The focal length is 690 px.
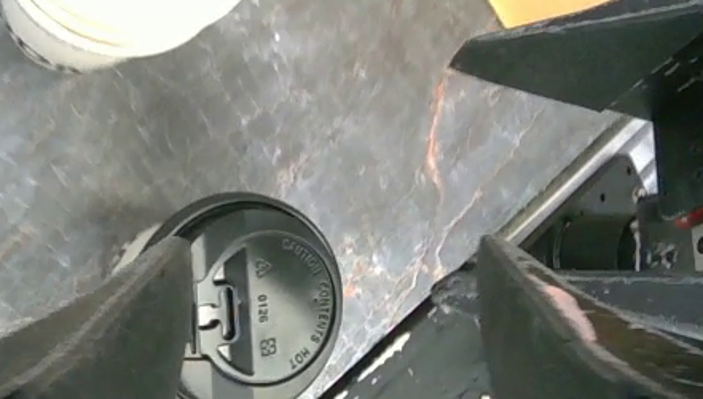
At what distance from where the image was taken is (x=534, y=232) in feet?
1.681

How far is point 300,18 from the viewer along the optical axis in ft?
1.365

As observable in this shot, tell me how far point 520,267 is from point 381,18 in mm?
351

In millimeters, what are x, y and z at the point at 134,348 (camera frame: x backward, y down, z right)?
(-107, 23, -34)

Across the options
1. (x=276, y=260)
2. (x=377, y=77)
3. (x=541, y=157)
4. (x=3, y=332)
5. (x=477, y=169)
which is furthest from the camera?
(x=541, y=157)

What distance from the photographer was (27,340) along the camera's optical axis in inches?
3.57

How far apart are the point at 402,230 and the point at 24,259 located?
0.741 feet

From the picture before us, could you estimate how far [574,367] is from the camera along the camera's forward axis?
0.089 m

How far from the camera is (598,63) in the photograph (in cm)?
21.5

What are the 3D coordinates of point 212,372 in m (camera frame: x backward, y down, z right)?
(-0.255, 0.063, -0.051)

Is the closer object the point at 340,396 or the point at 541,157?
the point at 340,396

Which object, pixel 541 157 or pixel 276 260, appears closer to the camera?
pixel 276 260

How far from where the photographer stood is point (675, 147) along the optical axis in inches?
9.08

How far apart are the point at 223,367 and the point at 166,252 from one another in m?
0.139

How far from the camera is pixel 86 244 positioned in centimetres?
34.8

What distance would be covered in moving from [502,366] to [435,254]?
34.1 cm

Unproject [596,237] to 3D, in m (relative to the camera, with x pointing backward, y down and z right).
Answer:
(-0.482, 0.026, 0.170)

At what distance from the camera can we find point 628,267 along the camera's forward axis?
454 mm

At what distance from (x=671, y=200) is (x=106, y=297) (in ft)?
0.608

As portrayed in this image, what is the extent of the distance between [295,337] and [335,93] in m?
0.193

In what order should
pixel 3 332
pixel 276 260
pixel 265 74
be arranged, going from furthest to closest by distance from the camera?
pixel 265 74
pixel 3 332
pixel 276 260

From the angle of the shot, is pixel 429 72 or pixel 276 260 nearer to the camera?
pixel 276 260

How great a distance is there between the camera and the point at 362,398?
43.2 cm
